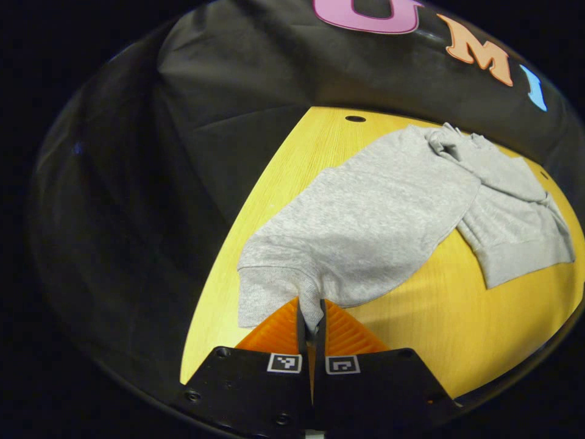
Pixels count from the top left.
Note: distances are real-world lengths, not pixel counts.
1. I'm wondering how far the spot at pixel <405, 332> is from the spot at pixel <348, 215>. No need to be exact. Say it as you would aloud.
Thirteen centimetres.
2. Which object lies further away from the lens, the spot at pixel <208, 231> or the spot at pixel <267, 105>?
The spot at pixel <208, 231>.
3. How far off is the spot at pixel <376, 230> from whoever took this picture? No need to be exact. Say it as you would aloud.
Seventeen centimetres.
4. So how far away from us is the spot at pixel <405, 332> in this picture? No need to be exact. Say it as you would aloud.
Eleven centimetres.
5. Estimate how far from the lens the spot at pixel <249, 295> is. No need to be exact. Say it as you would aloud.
Fourteen centimetres.
